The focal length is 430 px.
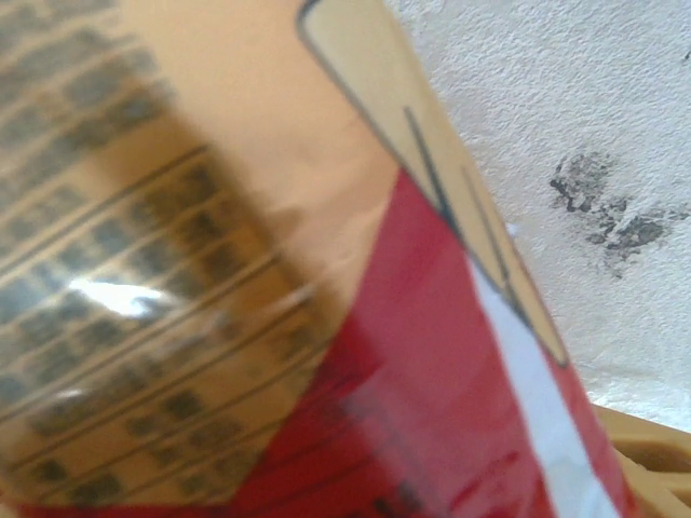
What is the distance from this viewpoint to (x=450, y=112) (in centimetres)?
7.8

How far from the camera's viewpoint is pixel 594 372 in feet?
0.325

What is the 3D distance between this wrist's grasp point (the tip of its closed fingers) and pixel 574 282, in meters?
0.057

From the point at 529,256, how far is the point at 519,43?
0.041 metres

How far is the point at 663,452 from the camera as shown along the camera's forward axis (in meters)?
0.070

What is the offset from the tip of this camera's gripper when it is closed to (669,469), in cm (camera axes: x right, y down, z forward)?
(5.3, 0.1, -2.4)

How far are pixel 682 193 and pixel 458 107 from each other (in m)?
0.051

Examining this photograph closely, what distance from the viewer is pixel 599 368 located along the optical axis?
0.324 feet

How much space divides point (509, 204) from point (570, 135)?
1.7cm

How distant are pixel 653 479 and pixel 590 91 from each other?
65mm

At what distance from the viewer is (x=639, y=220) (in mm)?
87

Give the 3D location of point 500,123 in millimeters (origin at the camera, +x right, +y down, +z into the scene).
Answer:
(29, -25, 79)

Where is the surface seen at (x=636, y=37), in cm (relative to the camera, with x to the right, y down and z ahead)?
(5.3, -3.9, 7.6)

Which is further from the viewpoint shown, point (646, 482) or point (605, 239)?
point (605, 239)

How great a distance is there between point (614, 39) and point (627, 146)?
0.78 inches

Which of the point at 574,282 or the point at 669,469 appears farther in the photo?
the point at 574,282

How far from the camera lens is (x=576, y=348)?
0.316 feet

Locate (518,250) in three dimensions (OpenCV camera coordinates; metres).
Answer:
(0.036, -0.001, 0.088)

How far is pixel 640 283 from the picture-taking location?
92 millimetres

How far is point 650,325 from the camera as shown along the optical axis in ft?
0.314

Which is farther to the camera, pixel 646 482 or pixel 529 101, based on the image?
pixel 529 101

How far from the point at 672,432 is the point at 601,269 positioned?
33 mm

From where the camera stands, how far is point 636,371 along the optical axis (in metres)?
0.100
